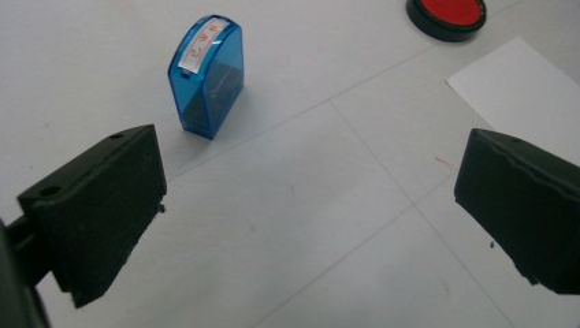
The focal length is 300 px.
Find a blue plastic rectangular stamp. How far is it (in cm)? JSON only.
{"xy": [205, 69], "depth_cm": 14.4}
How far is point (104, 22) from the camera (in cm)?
21.6
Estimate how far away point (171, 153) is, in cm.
18.1
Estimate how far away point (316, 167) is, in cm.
19.0
